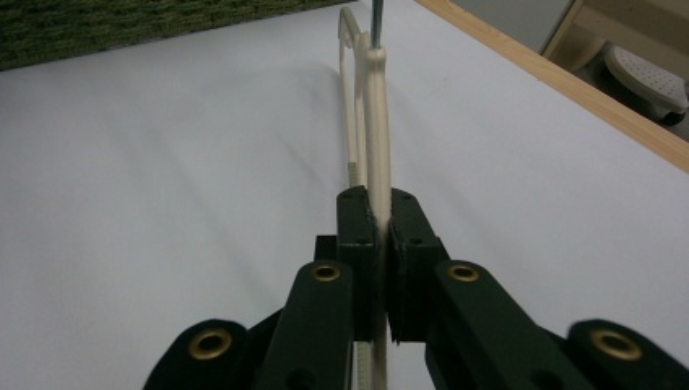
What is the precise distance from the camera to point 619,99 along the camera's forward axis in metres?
1.51

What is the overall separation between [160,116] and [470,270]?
0.861 ft

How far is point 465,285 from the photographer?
0.07 metres

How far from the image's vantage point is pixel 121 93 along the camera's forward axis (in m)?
0.27

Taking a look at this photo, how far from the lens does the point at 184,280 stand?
7.42 inches

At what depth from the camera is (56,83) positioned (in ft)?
0.89

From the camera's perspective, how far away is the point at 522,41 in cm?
132.4

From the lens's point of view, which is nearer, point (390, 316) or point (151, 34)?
point (390, 316)

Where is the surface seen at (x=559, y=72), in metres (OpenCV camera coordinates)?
(0.261, -0.148, 0.424)

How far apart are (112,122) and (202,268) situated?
14.2 cm

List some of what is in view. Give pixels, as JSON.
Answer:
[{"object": "hanger", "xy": [374, 98]}]

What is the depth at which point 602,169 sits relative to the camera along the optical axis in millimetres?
289

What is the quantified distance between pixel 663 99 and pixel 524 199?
5.445 ft

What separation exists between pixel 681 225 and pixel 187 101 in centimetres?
38.6

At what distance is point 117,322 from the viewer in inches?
6.73

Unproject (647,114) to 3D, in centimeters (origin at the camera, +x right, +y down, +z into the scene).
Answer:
(126.8, -33.5, 146.3)

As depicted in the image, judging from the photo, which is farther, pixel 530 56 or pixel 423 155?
pixel 530 56
